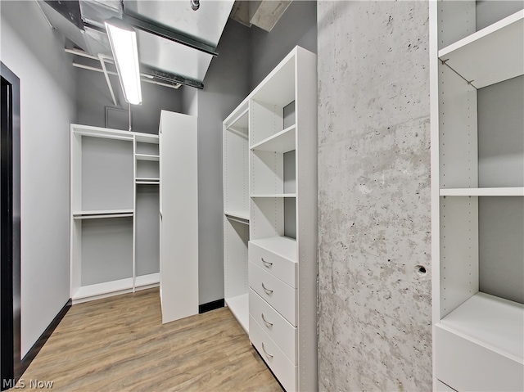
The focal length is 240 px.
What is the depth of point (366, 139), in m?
1.278
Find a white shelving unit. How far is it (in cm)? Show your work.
Pixel: (236, 213)
Opposite edges: (237, 108), (246, 331)
Span in pixels = √((246 - 237)² + (331 - 108)²) = 223 px
Actual span ≈ 228.0 cm
Depth = focal length · actual span / span in pixels = 240 · 228.0 / 223 = 245.4 cm
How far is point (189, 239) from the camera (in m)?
2.344
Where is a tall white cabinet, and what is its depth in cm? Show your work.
Pixel: (178, 215)
Opposite edges: (177, 114), (178, 318)
Span in pixels = √((178 - 177)² + (318 - 114)²) = 204 px
Actual span ≈ 194.3 cm
Depth = focal length · actual span / span in pixels = 240 · 194.3 / 204 = 228.6 cm
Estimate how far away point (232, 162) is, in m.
2.462
